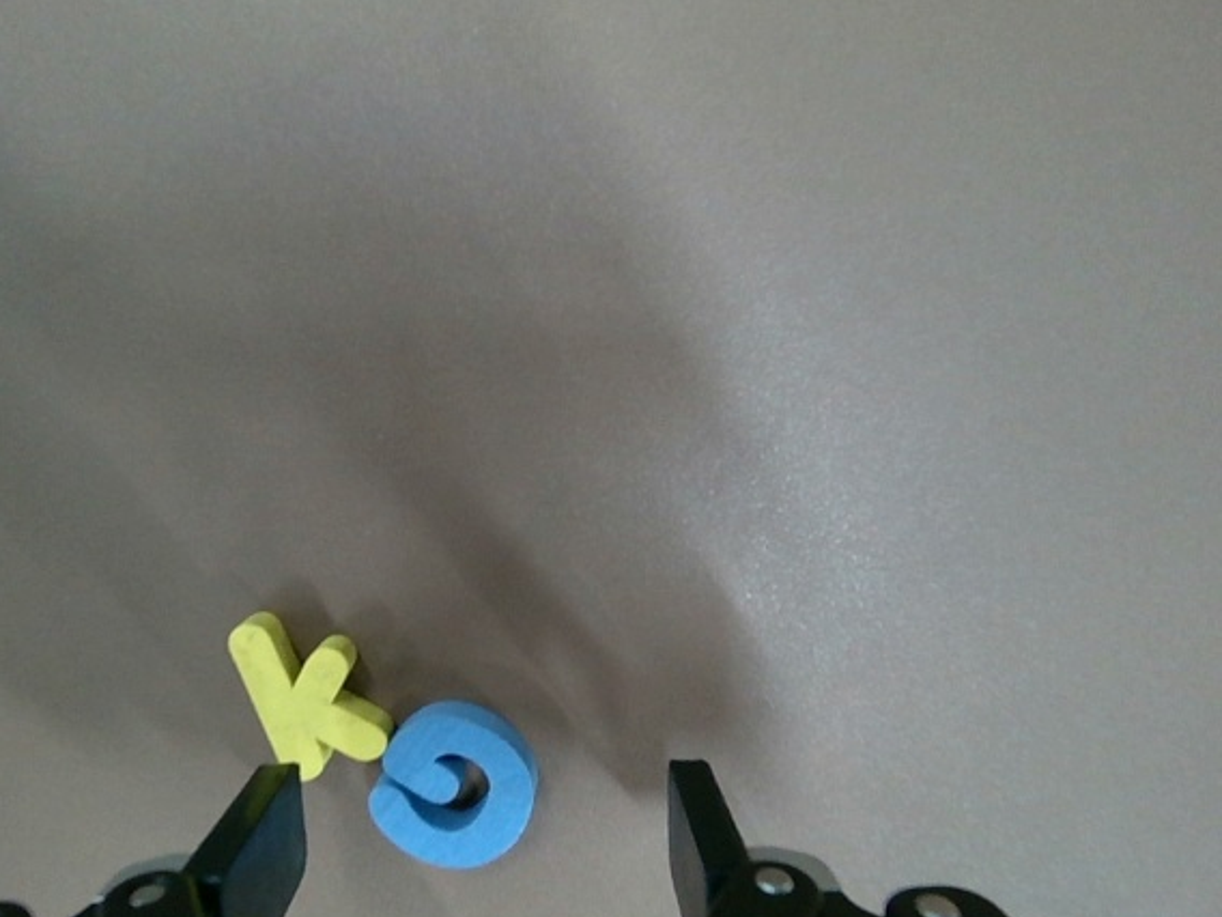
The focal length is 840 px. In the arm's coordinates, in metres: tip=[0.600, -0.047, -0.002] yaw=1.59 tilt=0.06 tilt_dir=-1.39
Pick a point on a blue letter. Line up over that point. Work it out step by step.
Blue letter: pixel (455, 784)
Going straight down, the gripper lands at: (483, 806)
Offset right in the picture ≈ -0.005 m
Offset up in the picture ≈ 0.007 m
Picture right, in the arm's axes = (cos(yaw), sin(yaw)) = (cos(1.59), sin(1.59)) = (-0.019, 1.000)
Picture up, in the arm's axes = (-sin(yaw), cos(yaw)) = (-1.000, -0.019)
Move = offset right * picture right + offset up * picture up = -0.005 * (-0.019, 1.000) + 0.007 * (-1.000, -0.019) = (-0.007, -0.005) m
Goal = tip + move = (0.600, -0.047) + (-0.007, -0.005) = (0.593, -0.052) m
Length of the move = sqrt((-0.007)^2 + (-0.005)^2) = 0.009 m
Lined up already (within 0.02 m)? 0.009 < 0.02, so yes
